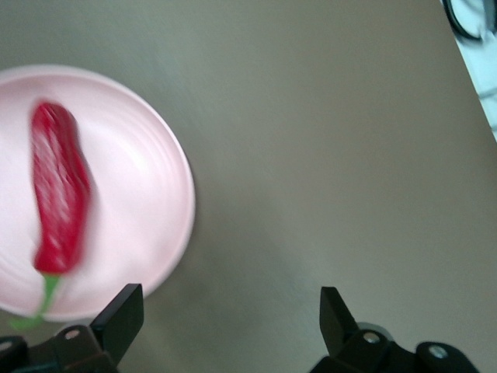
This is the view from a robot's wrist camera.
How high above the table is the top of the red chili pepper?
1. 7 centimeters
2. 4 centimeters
2
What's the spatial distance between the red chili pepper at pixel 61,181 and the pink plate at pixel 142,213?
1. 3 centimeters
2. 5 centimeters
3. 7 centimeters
3
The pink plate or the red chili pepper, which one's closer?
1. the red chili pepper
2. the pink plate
1
